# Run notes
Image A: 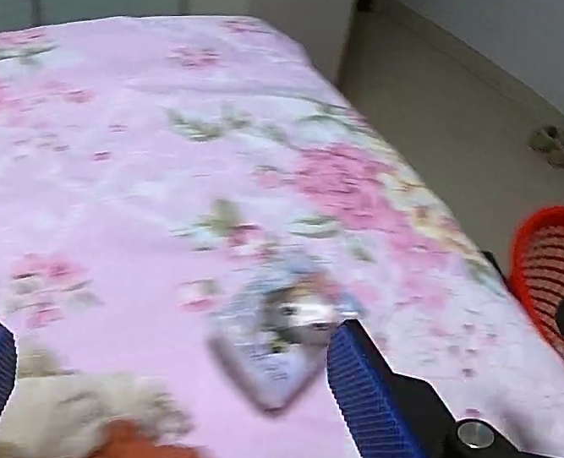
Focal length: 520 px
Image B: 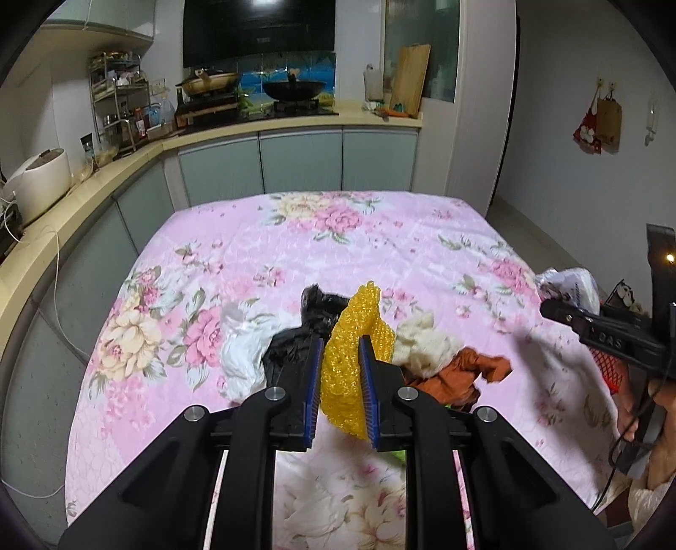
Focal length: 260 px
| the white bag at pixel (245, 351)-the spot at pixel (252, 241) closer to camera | The white bag at pixel (245, 351) |
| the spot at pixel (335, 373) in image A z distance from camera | 11.6 cm |
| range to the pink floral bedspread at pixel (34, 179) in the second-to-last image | 30.1 cm |
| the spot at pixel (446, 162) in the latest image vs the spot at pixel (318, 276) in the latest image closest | The spot at pixel (318, 276) in the latest image |
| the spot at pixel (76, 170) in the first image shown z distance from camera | 31.4 cm |
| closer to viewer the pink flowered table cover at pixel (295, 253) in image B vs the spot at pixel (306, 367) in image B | The spot at pixel (306, 367) in image B |
